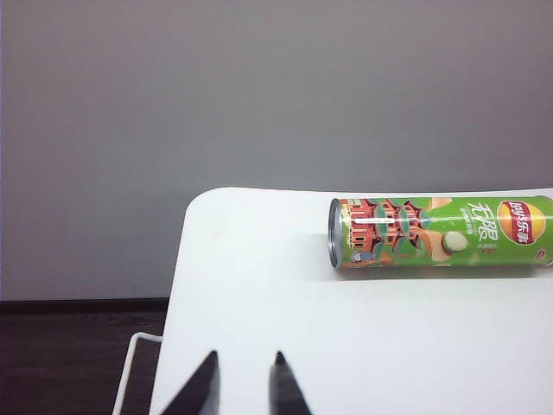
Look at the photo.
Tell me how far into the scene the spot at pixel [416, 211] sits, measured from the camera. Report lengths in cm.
35 cm
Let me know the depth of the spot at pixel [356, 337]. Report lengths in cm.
32 cm
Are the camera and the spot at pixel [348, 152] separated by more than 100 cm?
no
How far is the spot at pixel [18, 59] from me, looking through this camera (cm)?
67 cm
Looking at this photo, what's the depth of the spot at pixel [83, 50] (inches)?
26 in
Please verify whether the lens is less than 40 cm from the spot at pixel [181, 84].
no
